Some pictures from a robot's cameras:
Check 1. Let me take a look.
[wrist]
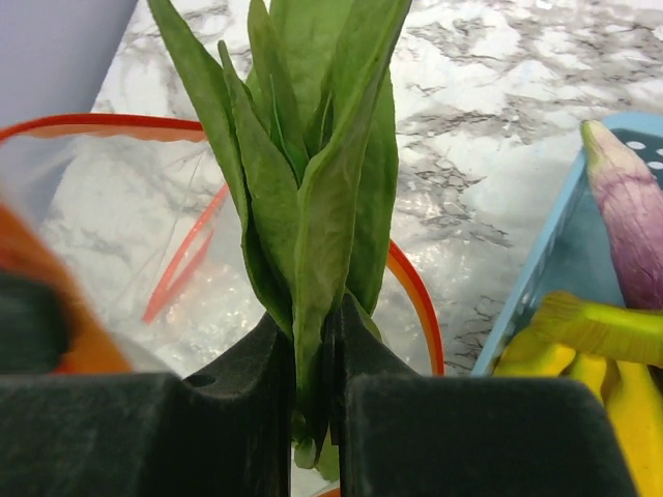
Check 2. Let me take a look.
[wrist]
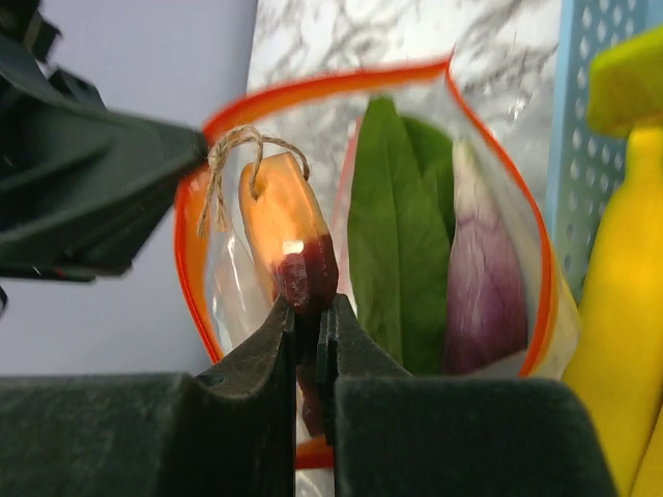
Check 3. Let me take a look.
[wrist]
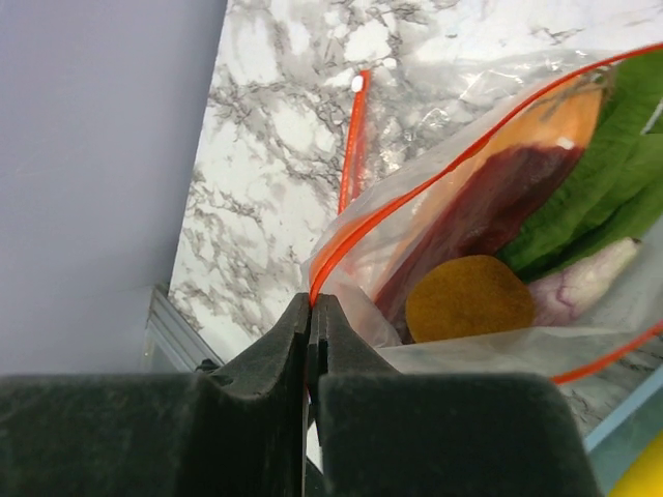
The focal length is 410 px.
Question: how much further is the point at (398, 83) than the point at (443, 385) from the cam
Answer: 13.6in

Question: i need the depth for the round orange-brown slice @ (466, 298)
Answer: 10.2in

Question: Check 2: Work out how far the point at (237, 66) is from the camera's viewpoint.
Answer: 27.5in

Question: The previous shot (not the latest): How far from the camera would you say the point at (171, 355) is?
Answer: 26.6in

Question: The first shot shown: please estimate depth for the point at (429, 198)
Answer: 13.2in

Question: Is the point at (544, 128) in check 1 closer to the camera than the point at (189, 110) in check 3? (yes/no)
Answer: yes

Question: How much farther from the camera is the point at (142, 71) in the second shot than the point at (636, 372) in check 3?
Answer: 13.5in

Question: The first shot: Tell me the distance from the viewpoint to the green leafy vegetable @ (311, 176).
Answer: 4.0in

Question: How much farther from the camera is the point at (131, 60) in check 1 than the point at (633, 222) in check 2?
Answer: 14.3in

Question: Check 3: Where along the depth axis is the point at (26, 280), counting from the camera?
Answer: 22.3in

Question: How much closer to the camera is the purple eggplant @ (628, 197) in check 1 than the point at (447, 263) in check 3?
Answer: 2.7in

